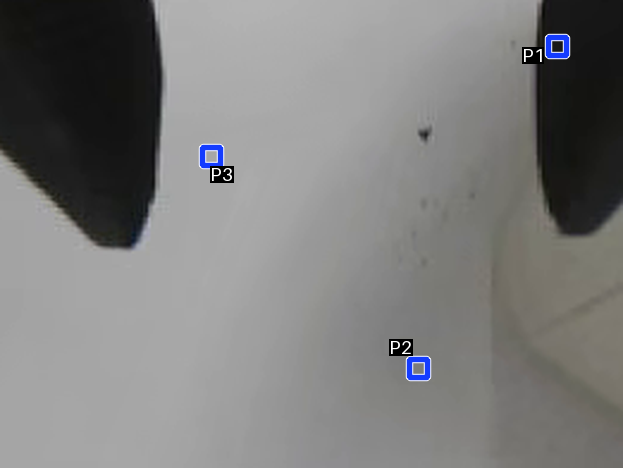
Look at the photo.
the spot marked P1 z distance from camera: 11.3 centimetres.
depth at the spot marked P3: 28.0 centimetres.
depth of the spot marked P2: 28.0 centimetres.
